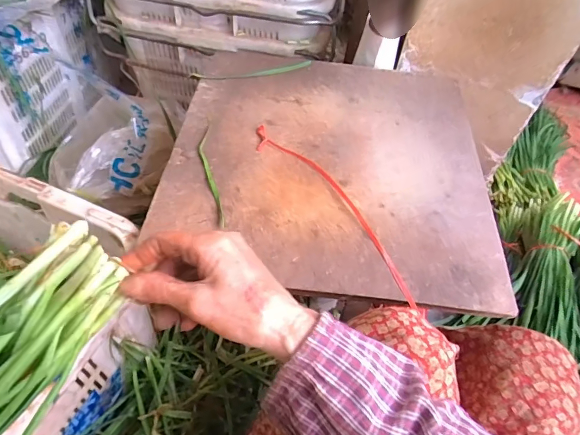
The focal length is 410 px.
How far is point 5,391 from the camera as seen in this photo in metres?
0.234

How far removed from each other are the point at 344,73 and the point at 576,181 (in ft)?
2.788

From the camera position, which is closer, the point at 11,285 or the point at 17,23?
the point at 11,285

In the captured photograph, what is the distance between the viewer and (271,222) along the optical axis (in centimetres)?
48.7

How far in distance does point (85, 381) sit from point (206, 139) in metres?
0.331

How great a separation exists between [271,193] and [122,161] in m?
0.365

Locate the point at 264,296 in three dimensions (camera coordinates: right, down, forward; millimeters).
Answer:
(-17, 52, 270)

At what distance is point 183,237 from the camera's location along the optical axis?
0.293 meters

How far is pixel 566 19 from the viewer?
573mm

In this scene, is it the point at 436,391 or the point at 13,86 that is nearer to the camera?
the point at 436,391

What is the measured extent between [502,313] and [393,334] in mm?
153

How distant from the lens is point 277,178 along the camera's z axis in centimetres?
52.8

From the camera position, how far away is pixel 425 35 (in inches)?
26.47

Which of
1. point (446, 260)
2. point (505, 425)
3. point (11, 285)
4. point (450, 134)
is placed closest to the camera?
point (11, 285)

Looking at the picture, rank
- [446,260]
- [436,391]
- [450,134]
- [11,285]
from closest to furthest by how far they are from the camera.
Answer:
1. [11,285]
2. [436,391]
3. [446,260]
4. [450,134]

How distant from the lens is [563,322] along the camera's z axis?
27.94 inches

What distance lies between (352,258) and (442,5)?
1.449 ft

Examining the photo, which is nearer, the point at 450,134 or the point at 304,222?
the point at 304,222

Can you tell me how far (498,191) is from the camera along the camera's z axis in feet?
3.152

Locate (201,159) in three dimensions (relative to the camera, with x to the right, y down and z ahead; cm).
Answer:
(-11.6, -7.6, 54.1)

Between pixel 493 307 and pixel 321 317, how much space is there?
0.854ft

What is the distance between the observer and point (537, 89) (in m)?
0.686

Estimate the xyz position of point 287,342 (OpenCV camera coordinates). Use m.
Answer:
(-0.002, 0.081, 0.263)
